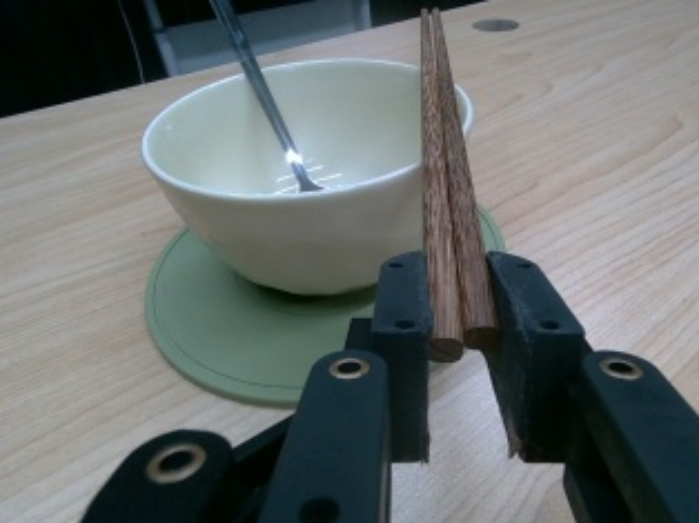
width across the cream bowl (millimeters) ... 83
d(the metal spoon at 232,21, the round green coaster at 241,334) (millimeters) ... 144
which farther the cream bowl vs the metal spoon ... metal spoon
